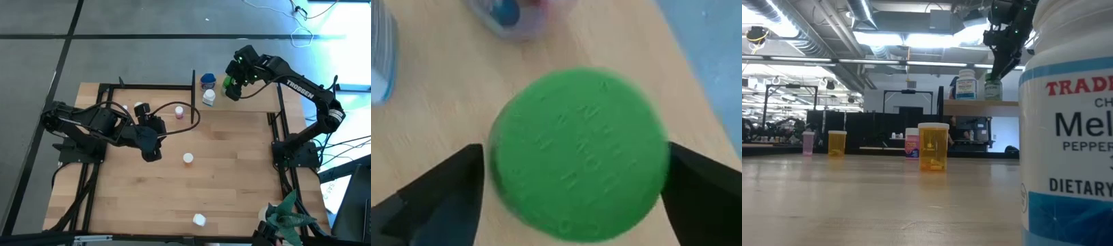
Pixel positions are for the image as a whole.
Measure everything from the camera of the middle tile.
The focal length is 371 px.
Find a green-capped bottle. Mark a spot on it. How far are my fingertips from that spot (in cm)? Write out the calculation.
Where the fingertips would meet: pixel (574, 162), depth ≈ 10.9 cm
Green-capped bottle: pixel (577, 170), depth ≈ 8.7 cm
Forward = object depth - fingertip depth = 8.7 - 10.9 = -2.2 cm
Right of the fingertips ≈ -0.1 cm
Down from the fingertips ≈ -0.2 cm
Total distance = √(forward² + right² + down²) = √((-2.2)² + (-0.1)² + (-0.2)²) = 2.2 cm
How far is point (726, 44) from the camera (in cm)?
121.9
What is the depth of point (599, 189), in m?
0.087
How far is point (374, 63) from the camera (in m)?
0.146
